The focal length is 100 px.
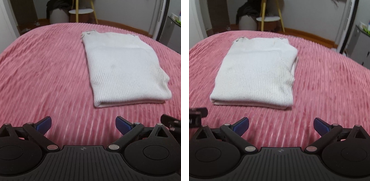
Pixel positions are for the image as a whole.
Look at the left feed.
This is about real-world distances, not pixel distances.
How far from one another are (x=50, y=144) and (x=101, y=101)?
0.15 metres

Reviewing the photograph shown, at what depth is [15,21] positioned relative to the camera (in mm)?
1885

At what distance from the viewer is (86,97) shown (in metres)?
0.24

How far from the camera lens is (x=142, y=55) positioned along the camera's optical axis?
0.853 ft

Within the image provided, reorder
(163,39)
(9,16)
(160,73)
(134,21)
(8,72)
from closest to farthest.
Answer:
(160,73)
(8,72)
(9,16)
(163,39)
(134,21)

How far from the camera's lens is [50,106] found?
227 millimetres

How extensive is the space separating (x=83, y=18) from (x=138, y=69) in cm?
164.7

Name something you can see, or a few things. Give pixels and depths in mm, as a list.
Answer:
- stool [80,12]: 1254 mm

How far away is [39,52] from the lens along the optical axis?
0.34m

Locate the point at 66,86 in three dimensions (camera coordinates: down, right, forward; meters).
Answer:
(-0.010, -0.058, 0.254)

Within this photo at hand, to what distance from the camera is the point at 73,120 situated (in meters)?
0.21

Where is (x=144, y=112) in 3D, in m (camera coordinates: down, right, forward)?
(0.051, 0.127, 0.217)

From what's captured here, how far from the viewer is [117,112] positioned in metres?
0.22

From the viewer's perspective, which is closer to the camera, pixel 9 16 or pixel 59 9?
pixel 9 16

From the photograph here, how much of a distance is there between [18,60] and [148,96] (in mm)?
434

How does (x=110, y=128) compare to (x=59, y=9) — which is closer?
(x=110, y=128)

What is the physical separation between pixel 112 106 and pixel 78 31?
13.96 inches

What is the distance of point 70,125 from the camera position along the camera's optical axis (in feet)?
0.67
